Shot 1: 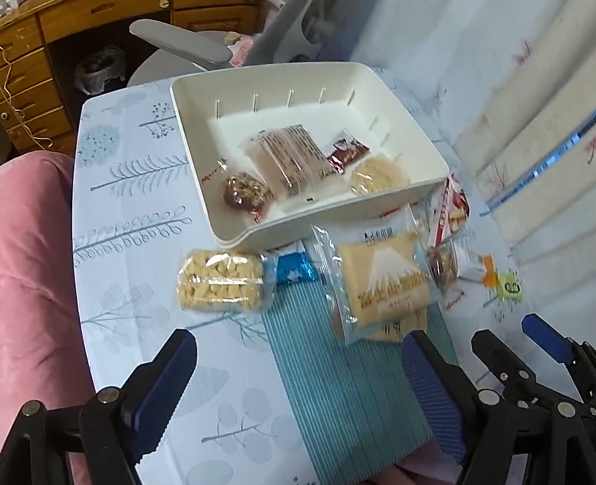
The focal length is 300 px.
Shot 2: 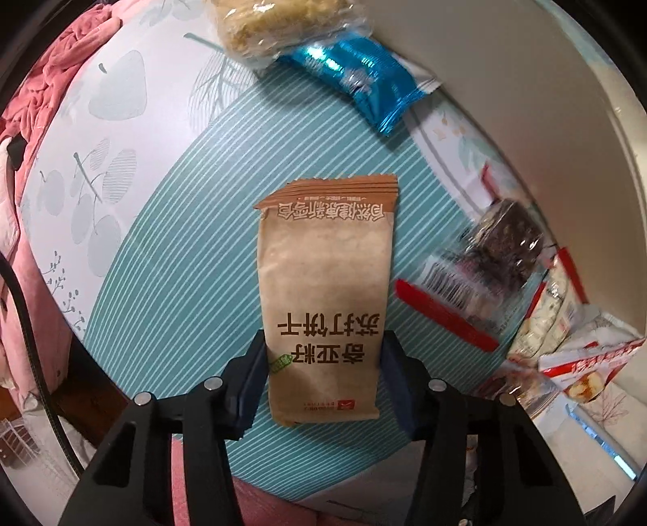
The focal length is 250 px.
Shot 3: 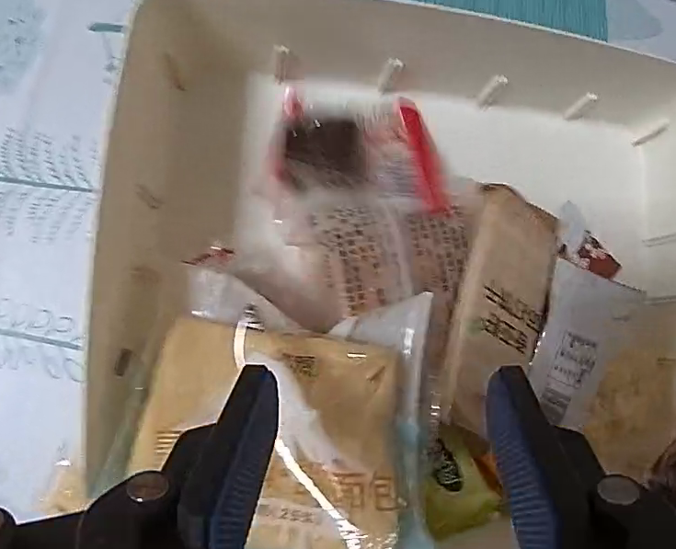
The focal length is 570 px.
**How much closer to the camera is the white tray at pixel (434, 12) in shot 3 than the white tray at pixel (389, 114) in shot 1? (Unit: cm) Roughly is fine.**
20

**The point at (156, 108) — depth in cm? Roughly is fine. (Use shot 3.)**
27

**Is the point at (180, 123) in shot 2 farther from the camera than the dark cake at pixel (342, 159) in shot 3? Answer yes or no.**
no

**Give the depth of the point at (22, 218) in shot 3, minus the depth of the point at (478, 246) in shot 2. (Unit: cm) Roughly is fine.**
18

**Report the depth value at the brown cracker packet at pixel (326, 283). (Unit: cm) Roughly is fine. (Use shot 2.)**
10

